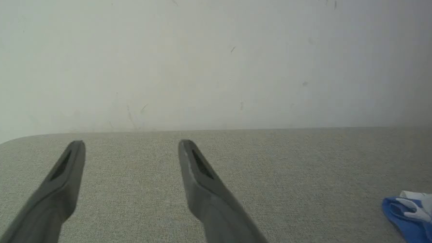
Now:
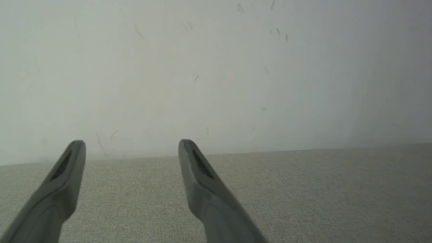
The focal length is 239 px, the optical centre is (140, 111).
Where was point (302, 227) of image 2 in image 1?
[346, 200]
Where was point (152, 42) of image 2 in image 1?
[187, 10]
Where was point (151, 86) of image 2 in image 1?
[184, 58]
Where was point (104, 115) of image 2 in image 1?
[135, 87]
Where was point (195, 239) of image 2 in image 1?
hidden
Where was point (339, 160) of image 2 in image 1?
[387, 137]
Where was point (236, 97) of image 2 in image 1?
[275, 69]
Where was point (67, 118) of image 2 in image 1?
[99, 90]
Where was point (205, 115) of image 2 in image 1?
[239, 89]
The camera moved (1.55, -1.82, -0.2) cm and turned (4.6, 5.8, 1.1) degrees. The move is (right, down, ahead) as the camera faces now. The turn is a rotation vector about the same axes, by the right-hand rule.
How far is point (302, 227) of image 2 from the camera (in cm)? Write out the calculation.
In image 1: (346, 200)
Lens distortion: too large to triangulate
Depth by eye ≈ 25.7 cm
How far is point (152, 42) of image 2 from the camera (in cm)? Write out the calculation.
In image 1: (187, 10)
Lens distortion: small
With the camera's turn undone = (187, 10) rotated by (-4.6, -5.8, -1.1) degrees = (160, 33)
Disparity in y = 33 − 42 = -9 px, too small to triangulate
Depth by eye ≈ 47.2 cm
